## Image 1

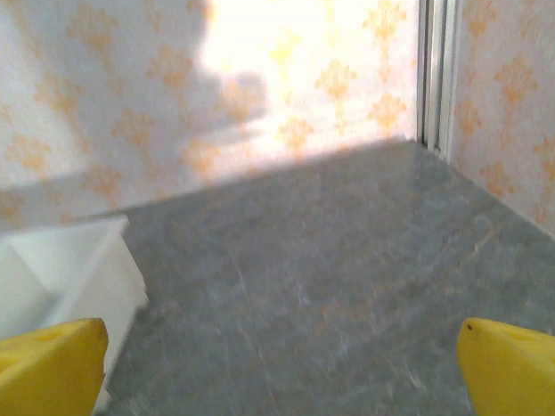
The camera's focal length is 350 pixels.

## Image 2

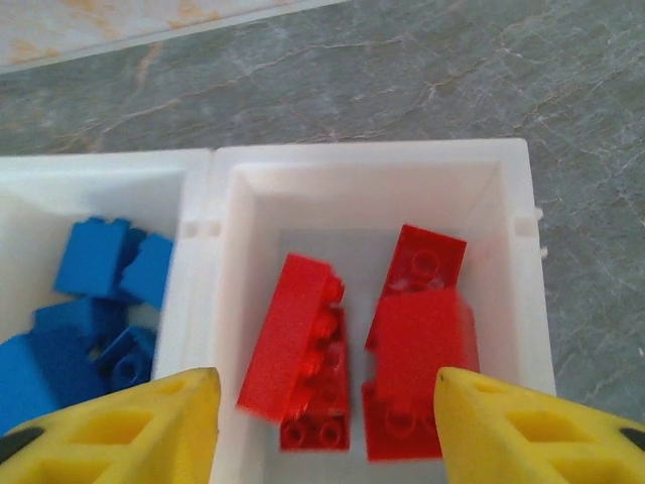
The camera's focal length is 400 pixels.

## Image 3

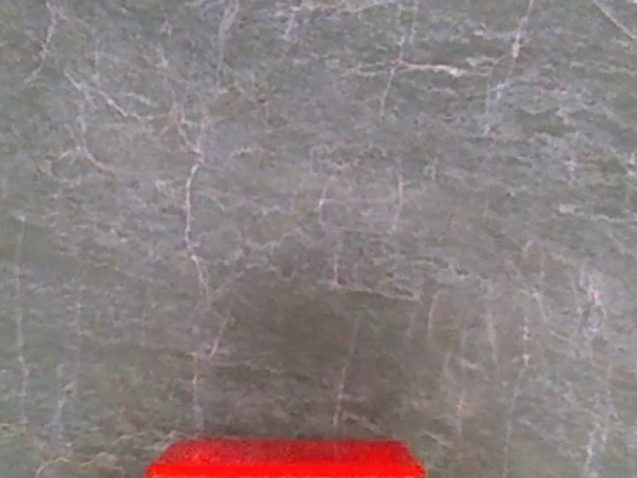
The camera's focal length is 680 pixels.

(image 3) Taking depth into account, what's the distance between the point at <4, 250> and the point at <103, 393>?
Around 3 cm.
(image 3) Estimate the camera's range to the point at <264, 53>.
Maybe 10 cm.
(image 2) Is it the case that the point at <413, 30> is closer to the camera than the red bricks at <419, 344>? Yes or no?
No
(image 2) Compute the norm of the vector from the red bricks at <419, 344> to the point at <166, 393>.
Around 10 cm, point to point.
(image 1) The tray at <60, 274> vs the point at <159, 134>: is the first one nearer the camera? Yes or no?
Yes
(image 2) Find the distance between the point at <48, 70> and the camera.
Looks like 30 cm.
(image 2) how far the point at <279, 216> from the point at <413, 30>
About 16 cm.
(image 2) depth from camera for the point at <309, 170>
Somewhere near 15 cm.
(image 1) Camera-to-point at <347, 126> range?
Its depth is about 52 cm.
